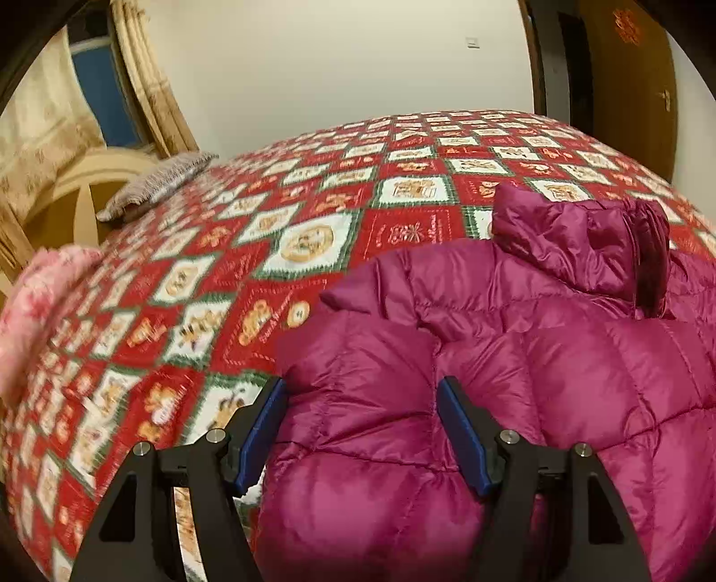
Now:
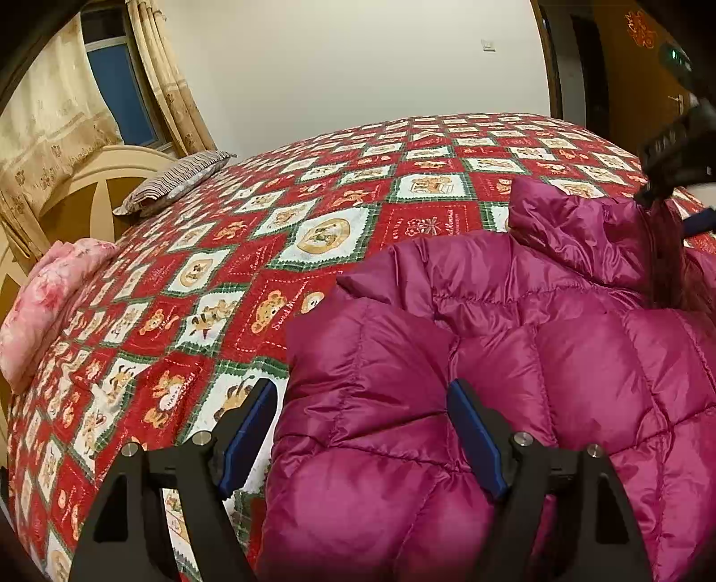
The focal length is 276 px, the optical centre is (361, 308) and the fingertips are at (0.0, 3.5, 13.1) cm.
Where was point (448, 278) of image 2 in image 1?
[431, 287]
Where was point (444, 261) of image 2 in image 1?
[427, 271]
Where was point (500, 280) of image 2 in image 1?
[482, 288]
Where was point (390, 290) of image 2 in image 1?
[373, 301]
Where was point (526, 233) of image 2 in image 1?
[510, 241]
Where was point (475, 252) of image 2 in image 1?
[458, 262]
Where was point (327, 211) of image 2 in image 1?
[310, 216]
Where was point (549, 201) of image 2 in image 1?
[533, 209]
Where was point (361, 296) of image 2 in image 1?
[343, 309]
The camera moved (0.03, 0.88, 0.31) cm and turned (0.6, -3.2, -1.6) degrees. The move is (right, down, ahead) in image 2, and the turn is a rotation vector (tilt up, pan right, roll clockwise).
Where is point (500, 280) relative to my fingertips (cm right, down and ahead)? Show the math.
In image 1: (482, 288)
Lens distortion: too large to triangulate
Depth: about 14.5 cm
Right of the camera: about 8.1 cm
Down from the camera: about -1.6 cm
From the fingertips = (right, down, depth) - fingertips = (8.1, -1.6, 14.5) - (0.0, 3.5, 13.1) = (8.1, -5.1, 1.4) cm
Between the fingers? no
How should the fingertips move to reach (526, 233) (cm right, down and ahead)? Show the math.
In image 1: (510, 241)
Lens distortion: too large to triangulate
Depth: about 15.9 cm
Right of the camera: about 11.3 cm
Down from the camera: about -5.1 cm
From the fingertips = (right, down, depth) - fingertips = (11.3, -5.1, 15.9) - (0.0, 3.5, 13.1) = (11.3, -8.6, 2.8) cm
Between the fingers? no
